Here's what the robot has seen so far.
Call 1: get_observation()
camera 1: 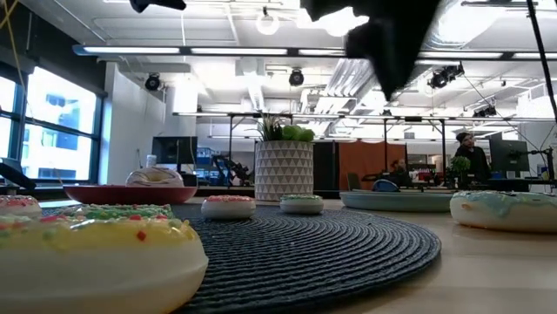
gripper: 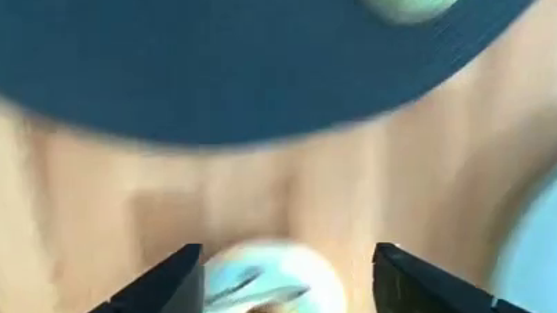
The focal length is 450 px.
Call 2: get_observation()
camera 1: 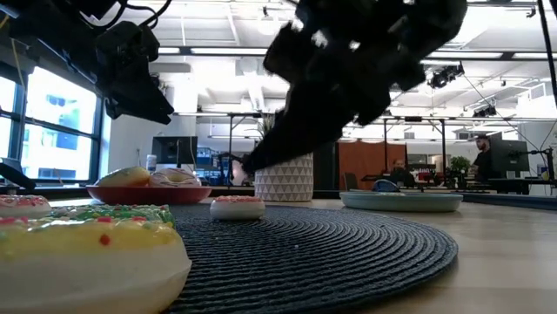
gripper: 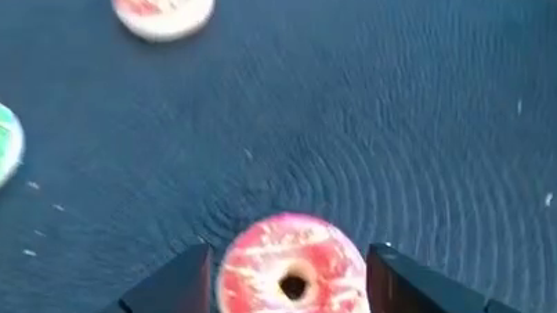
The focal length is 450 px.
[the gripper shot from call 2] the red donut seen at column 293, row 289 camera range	14.5 cm
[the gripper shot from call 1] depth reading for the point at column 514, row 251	24.9 cm
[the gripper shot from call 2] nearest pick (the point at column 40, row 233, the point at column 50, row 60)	the point at column 40, row 233
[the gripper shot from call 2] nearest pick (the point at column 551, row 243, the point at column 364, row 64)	the point at column 551, row 243
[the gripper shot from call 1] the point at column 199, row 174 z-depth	22.3 cm
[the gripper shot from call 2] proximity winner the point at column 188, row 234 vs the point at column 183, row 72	the point at column 188, row 234
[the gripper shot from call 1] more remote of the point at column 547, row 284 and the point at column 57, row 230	the point at column 547, row 284
